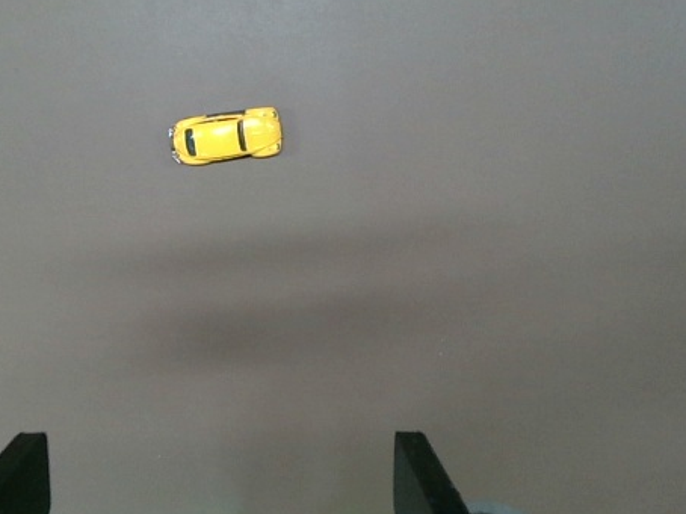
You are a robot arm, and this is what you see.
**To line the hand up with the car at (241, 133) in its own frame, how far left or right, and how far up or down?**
0.8 cm left; 10.9 cm up

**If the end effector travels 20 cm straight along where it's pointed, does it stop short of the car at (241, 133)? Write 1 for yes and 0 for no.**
1

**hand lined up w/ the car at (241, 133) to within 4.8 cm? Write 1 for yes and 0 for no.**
0

